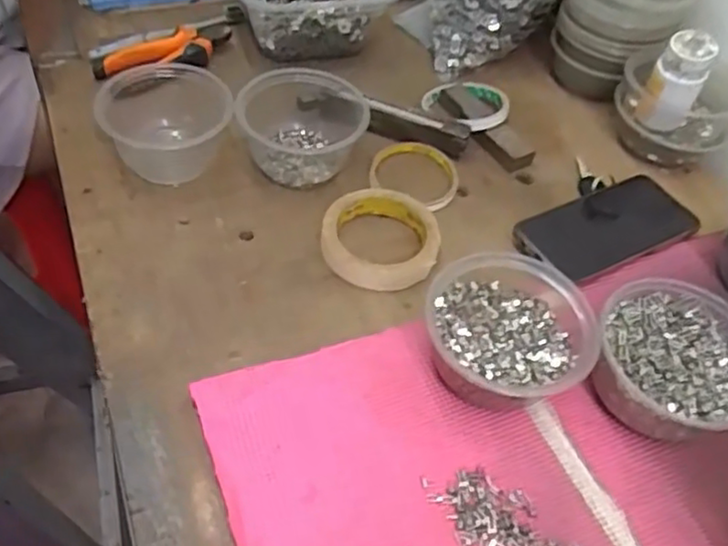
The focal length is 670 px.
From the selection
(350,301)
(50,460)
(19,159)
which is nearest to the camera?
(350,301)

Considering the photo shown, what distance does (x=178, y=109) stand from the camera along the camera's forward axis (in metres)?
0.62

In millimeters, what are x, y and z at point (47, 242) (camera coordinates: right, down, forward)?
(-510, -49, 1050)

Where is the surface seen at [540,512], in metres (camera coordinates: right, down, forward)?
(0.112, 0.153, 0.431)

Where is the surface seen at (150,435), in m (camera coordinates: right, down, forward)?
(-0.146, 0.111, 0.446)

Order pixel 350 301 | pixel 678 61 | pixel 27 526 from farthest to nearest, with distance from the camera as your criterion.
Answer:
pixel 27 526, pixel 678 61, pixel 350 301

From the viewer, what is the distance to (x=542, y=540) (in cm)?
42.1

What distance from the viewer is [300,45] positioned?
0.71 meters

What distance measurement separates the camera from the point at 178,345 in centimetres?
48.9

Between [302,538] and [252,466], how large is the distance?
56mm

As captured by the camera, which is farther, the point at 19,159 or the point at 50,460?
the point at 50,460

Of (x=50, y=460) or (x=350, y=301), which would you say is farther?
(x=50, y=460)

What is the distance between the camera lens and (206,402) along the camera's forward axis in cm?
45.3

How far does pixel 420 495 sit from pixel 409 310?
154mm

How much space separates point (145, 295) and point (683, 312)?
402 mm

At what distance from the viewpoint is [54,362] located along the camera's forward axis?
99.3 centimetres

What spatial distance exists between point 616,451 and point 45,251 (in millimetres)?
917

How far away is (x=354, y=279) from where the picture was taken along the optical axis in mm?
545

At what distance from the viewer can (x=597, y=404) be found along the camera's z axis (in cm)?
48.6

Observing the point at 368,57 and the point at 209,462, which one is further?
the point at 368,57

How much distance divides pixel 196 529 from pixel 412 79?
53.4 centimetres

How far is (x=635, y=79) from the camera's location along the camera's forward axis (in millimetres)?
675

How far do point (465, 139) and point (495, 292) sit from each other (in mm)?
202
